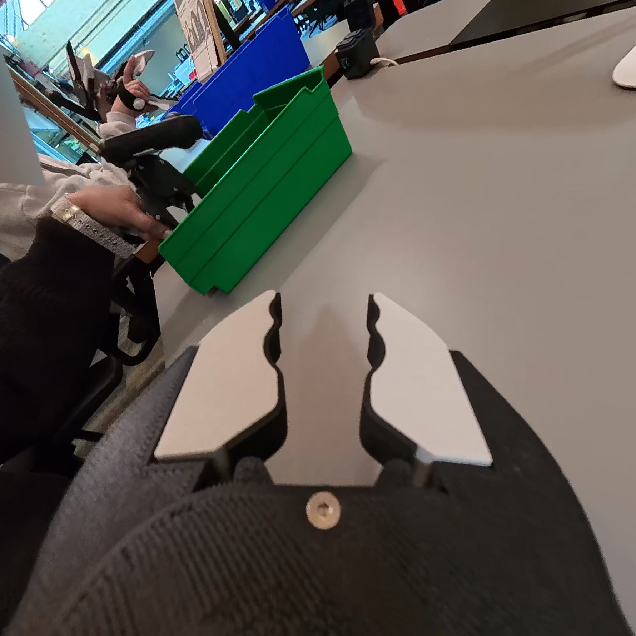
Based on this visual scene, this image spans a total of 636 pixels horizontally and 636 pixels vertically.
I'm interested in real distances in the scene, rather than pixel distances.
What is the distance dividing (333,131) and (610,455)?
39.8cm

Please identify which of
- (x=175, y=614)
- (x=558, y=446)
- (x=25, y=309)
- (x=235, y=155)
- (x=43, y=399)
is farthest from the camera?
(x=235, y=155)

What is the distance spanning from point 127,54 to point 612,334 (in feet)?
21.749

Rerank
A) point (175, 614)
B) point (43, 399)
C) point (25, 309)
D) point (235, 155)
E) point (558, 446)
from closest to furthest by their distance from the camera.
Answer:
point (175, 614), point (558, 446), point (25, 309), point (43, 399), point (235, 155)

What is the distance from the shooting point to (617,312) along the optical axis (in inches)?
5.66

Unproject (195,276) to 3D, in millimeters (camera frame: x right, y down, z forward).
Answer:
(-145, -51, 346)

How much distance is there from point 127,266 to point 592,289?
0.983m

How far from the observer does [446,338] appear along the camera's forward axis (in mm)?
188

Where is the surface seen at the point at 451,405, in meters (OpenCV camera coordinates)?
(0.035, 0.022, 0.075)

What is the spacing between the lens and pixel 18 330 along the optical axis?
0.306 m

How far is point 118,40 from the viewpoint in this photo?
4331 mm

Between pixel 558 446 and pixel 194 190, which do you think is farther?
pixel 194 190

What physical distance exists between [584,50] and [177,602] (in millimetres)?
436

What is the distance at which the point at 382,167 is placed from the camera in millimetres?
336

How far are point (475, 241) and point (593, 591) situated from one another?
0.211 m

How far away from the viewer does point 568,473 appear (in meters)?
0.126

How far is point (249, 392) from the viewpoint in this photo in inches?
3.09

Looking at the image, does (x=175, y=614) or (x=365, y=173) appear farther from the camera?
(x=365, y=173)

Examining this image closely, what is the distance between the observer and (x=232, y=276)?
375 millimetres

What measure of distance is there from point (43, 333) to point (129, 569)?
0.385 metres

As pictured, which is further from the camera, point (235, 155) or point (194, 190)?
point (235, 155)

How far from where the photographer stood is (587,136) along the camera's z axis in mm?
203

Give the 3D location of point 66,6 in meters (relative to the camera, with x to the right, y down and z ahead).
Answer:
(-3.559, -4.452, 4.079)
